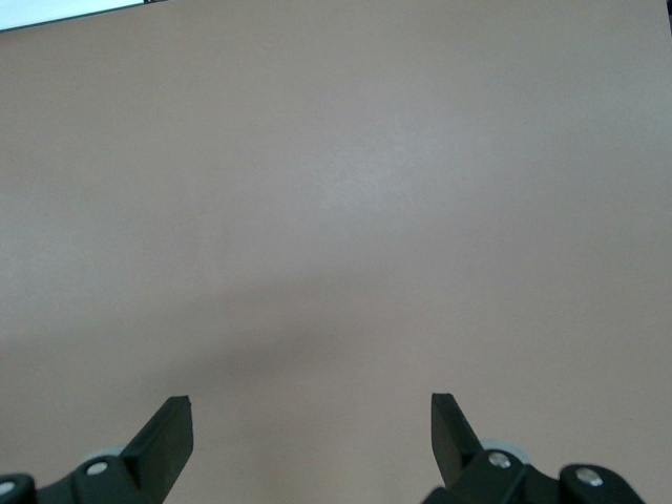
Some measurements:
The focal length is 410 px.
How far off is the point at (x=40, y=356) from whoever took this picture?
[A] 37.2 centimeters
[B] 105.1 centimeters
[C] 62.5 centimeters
[C]

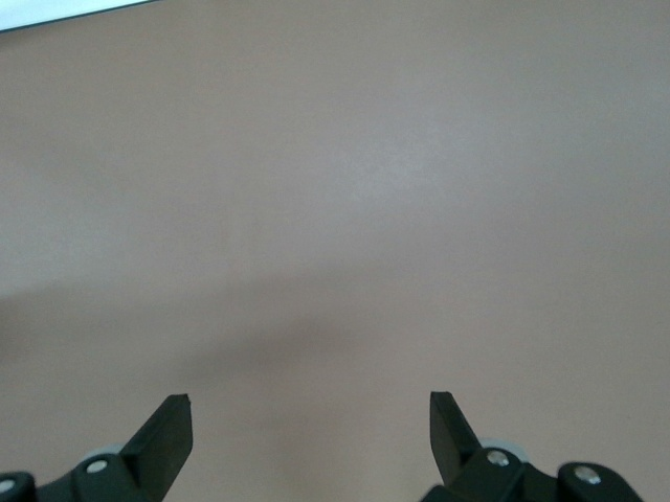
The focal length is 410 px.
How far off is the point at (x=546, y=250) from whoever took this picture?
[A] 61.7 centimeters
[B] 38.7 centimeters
[A]

